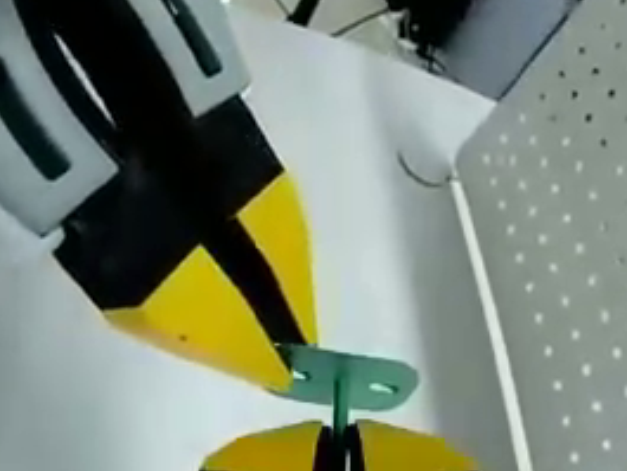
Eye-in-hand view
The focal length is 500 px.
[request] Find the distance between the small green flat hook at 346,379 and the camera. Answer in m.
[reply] Somewhere near 0.133 meters.
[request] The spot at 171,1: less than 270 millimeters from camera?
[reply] yep
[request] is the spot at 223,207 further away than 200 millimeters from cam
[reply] nope
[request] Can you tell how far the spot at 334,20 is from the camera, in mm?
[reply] That's 2214 millimeters.
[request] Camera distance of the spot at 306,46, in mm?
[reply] Roughly 491 millimeters from the viewpoint.
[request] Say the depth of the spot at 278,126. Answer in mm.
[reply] About 400 millimeters from the camera.
